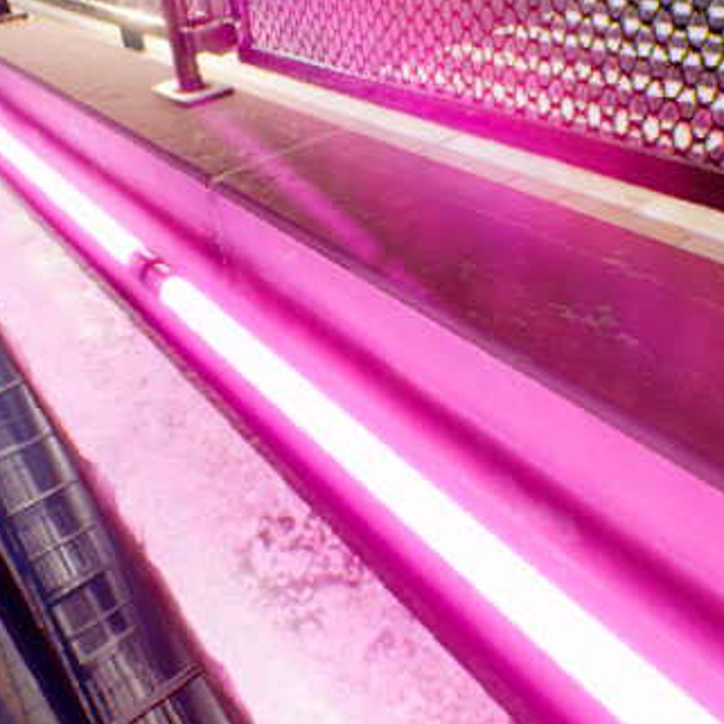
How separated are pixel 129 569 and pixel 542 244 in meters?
4.72

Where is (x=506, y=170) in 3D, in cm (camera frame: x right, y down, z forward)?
(82, -112, 408)

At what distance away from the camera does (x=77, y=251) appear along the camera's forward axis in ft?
12.0

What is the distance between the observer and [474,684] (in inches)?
63.6

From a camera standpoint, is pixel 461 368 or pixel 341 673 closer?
pixel 461 368

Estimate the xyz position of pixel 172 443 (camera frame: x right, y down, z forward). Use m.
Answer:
(-0.59, 0.23, 2.24)

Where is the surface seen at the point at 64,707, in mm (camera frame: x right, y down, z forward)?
(-1367, 1537, 3480)

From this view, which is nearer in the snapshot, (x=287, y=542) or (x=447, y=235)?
(x=447, y=235)

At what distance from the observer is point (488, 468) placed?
1427mm

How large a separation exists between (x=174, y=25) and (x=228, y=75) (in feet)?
13.7

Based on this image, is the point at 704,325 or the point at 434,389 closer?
the point at 704,325

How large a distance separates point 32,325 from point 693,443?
252cm

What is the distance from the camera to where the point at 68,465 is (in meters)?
6.04

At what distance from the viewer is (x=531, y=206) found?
1603 millimetres

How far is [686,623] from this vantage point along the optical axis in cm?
118

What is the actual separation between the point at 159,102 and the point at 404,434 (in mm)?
1605

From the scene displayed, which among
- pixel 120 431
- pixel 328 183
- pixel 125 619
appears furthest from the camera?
pixel 125 619

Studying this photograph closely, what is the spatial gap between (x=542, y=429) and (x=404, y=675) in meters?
0.71

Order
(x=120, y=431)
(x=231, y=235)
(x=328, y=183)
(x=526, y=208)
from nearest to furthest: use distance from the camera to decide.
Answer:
(x=526, y=208)
(x=328, y=183)
(x=231, y=235)
(x=120, y=431)

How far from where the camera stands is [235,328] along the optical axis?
172 cm

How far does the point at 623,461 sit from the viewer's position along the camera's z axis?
1.11 meters

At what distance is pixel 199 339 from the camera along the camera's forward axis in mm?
2586

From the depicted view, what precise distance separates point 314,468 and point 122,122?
1.31 metres
